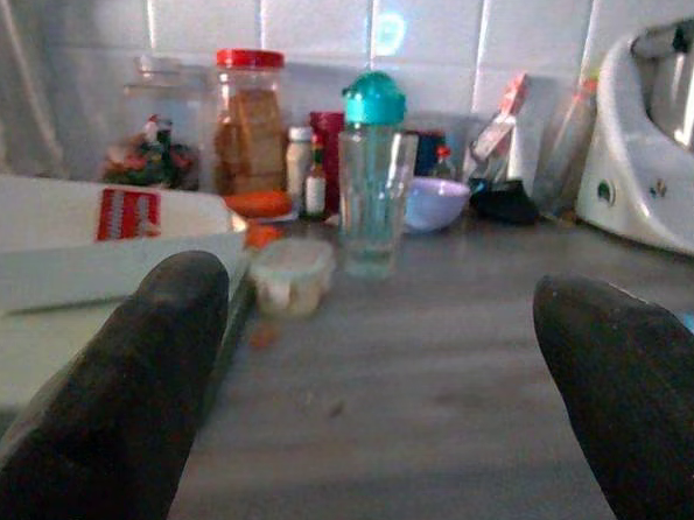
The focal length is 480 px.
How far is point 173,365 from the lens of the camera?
0.239 feet

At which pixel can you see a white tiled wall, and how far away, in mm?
(312, 21), 761 mm

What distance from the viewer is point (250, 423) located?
0.27m

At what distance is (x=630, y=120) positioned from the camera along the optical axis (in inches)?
24.90

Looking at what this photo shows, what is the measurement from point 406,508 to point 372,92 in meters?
0.43

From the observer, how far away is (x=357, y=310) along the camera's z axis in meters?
0.41

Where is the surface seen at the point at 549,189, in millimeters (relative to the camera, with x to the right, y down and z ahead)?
(347, -121, 799)

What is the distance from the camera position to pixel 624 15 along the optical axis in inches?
31.02

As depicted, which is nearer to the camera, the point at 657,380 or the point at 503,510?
the point at 657,380

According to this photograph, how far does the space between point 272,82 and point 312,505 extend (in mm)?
634

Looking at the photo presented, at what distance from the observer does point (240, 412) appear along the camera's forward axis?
0.28 meters

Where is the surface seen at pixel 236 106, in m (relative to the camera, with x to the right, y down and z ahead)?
(-0.162, -0.224, 0.683)

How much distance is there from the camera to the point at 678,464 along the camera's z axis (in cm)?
6.1

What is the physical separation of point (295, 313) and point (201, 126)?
0.45m

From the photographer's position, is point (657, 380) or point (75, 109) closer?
point (657, 380)

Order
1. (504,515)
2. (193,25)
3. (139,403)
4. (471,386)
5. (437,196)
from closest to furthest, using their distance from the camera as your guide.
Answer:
(139,403)
(504,515)
(471,386)
(437,196)
(193,25)

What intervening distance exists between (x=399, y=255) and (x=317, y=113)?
29.6cm

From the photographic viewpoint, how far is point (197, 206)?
43.6 centimetres
